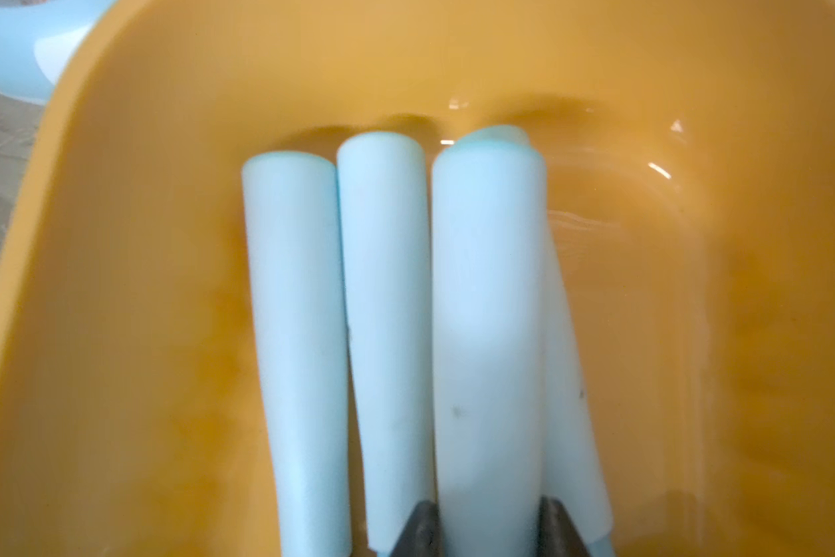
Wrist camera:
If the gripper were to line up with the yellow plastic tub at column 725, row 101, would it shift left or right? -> That's right.
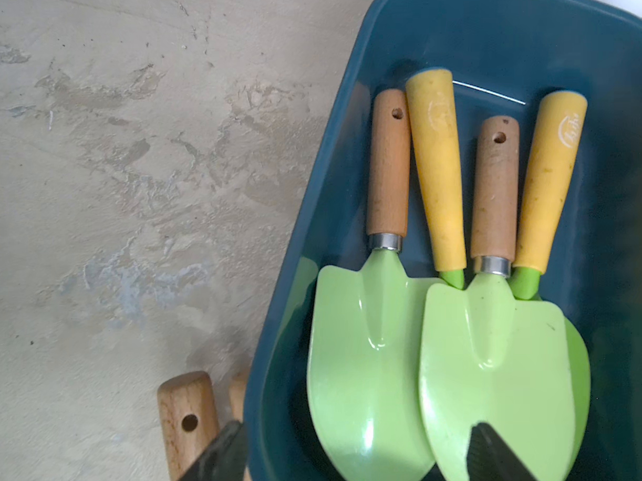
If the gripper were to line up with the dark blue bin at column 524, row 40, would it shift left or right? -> That's right.
